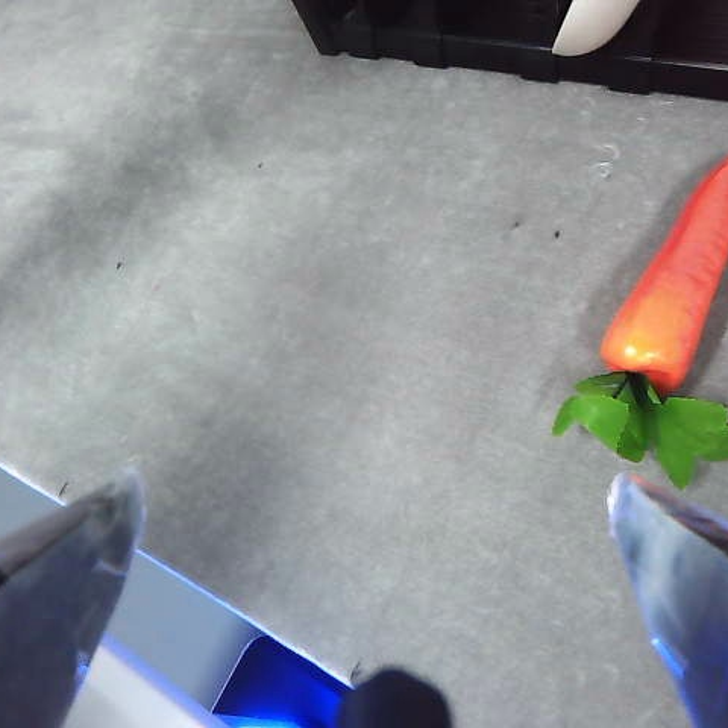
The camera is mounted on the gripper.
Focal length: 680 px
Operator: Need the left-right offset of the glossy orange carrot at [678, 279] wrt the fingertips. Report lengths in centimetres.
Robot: The left/right gap between the gripper fingers and the glossy orange carrot at [678, 279] measures 13.6 cm right.
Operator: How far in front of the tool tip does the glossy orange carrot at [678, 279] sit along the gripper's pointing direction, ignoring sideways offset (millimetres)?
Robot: The forward distance from the fingertips along the tool axis to the glossy orange carrot at [678, 279] is 191 mm.
